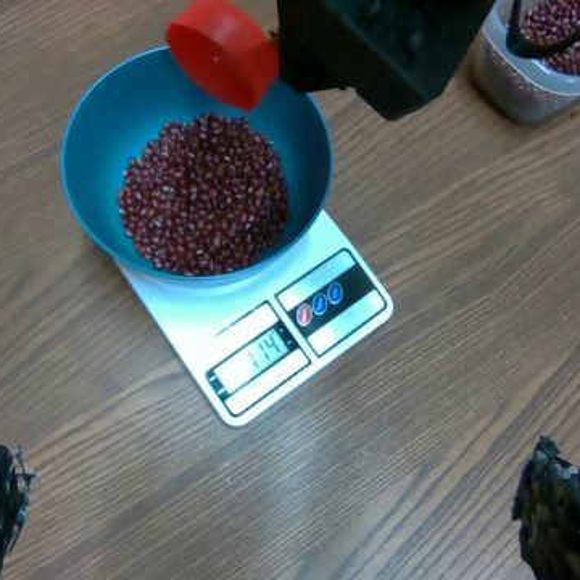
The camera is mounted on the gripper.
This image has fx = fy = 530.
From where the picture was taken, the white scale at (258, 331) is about 37.5 cm away.
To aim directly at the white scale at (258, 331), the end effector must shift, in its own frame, down.
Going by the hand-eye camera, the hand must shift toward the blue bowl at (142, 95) up.
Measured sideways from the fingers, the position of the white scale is 1.2 cm left.
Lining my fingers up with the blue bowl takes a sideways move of 9.3 cm left.
